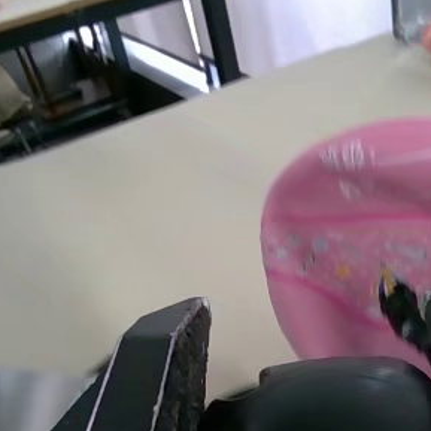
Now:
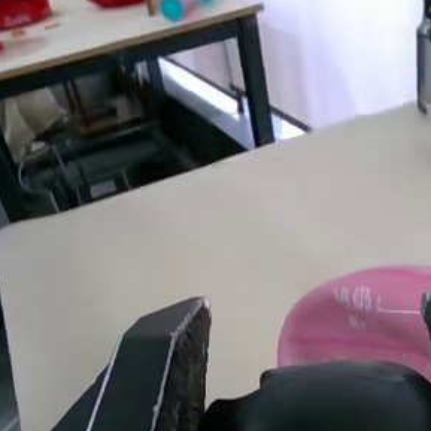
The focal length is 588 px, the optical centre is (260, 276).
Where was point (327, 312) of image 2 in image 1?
[312, 187]
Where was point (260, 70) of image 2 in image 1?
[225, 24]
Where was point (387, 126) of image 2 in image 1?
[362, 55]
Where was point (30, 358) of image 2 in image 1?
out of view
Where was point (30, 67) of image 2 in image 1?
out of view
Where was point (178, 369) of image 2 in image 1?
on the gripper
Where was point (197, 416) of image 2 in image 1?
on the gripper
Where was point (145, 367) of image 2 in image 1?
on the gripper
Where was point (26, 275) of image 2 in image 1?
out of view
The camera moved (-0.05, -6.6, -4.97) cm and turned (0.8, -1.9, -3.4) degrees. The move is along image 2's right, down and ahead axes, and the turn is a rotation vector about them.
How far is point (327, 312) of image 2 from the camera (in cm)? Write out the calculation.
Match in image 1: (312, 187)
Lens distortion: small
With the camera's turn undone = (312, 187) rotated by (-0.8, 1.9, 3.4) degrees = (337, 199)
Disparity in y = 199 - 312 = -113 px
Pixels from centre = 199 - 276 = -77 px
Depth = (focal length · move down - pixels from centre · move ahead) / disparity = (588 · (-6.6) - (-77) · (-4.97)) / (-113) = (-3880.8 - 382.69) / (-113) = -4263.49 / (-113) = 37.7 cm
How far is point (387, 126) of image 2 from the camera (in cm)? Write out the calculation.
Match in image 1: (362, 55)
Lens distortion: small
With the camera's turn undone = (362, 55) rotated by (-0.8, 1.9, 3.4) degrees = (394, 70)
Disparity in y = 70 - 126 = -56 px
Pixels from centre = 70 - 276 = -206 px
Depth = (focal length · move down - pixels from centre · move ahead) / disparity = (588 · (-6.6) - (-206) · (-4.97)) / (-56) = (-3880.8 - 1023.82) / (-56) = -4904.62 / (-56) = 87.6 cm
